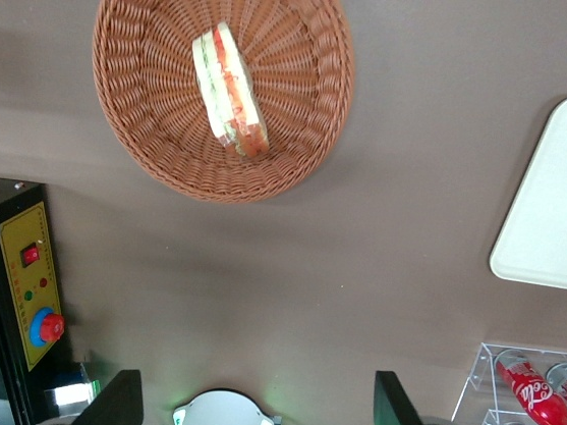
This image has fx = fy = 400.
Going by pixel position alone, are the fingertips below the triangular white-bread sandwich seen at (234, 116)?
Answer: Yes.
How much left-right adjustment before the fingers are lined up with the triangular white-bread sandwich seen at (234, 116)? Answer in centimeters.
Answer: The lateral move that lines the hand up with the triangular white-bread sandwich seen at (234, 116) is 4.3 cm left.
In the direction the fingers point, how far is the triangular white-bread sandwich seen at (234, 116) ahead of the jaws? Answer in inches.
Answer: Moving straight along its axis, the tool tip reaches the level of the triangular white-bread sandwich seen at (234, 116) after 10.3 in.
